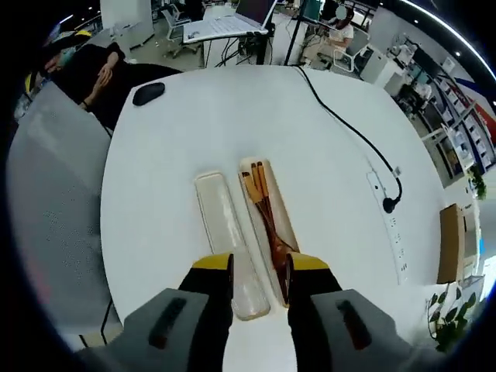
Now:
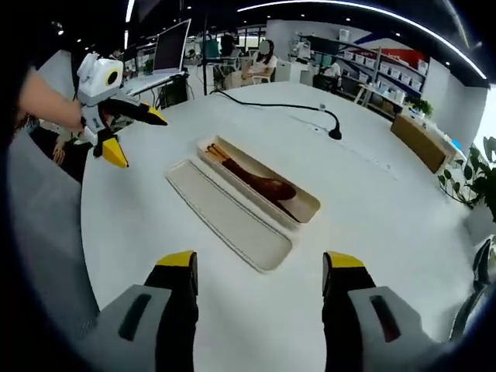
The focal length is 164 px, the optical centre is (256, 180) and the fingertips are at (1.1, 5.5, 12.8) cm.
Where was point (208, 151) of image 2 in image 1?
[250, 174]
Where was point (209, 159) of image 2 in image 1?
[246, 191]
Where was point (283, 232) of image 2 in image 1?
[269, 298]
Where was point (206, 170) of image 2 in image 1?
[237, 202]
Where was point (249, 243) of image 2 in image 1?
[239, 293]
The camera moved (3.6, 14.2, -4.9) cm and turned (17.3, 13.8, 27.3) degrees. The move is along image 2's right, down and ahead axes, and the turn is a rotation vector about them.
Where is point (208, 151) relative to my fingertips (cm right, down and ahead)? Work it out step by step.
Match in image 1: (250, 174)
Lens distortion: small
With the camera's turn undone = (250, 174) rotated by (-17.3, -13.8, -27.3) degrees = (220, 237)
Disparity in y = 237 - 151 = 86 px
Pixels from centre = 237 - 180 = 57 px
Depth = (focal length × move down - pixels from centre × move ahead) / disparity = (164 × 14.2 - 57 × (-4.9)) / 86 = (2328.8 - (-279.3)) / 86 = 2608.1 / 86 = 30.3 cm
Right of the camera ≈ -9.1 cm
Down from the camera ≈ -5.6 cm
Offset = (right, down, depth) - fingertips = (-9.1, -5.6, 30.3) - (1.1, 5.5, 12.8) = (-10.2, -11.1, 17.5) cm
Would the fingertips close on that exact spot? no
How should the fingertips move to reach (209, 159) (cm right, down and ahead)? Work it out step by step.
Match in image 1: (246, 191)
Lens distortion: small
With the camera's turn undone = (246, 191) rotated by (-17.3, -13.8, -27.3) degrees = (224, 257)
Disparity in y = 257 - 159 = 98 px
Pixels from centre = 257 - 180 = 77 px
Depth = (focal length × move down - pixels from centre × move ahead) / disparity = (164 × 14.2 - 77 × (-4.9)) / 98 = (2328.8 - (-377.3)) / 98 = 2706.1 / 98 = 27.6 cm
Right of the camera ≈ -8.1 cm
Down from the camera ≈ -3.7 cm
Offset = (right, down, depth) - fingertips = (-8.1, -3.7, 27.6) - (1.1, 5.5, 12.8) = (-9.2, -9.2, 14.8) cm
Would the fingertips close on that exact spot? no
